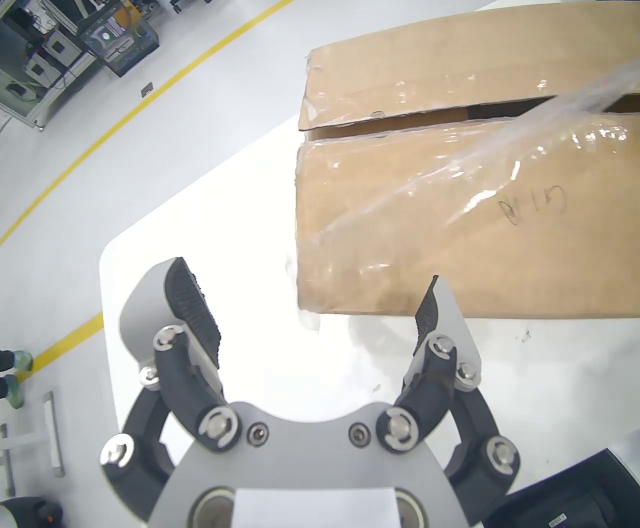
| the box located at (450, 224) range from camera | 14.3cm |
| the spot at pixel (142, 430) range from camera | 7.2cm |
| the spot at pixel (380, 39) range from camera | 19.5cm |
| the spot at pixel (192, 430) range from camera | 6.2cm |
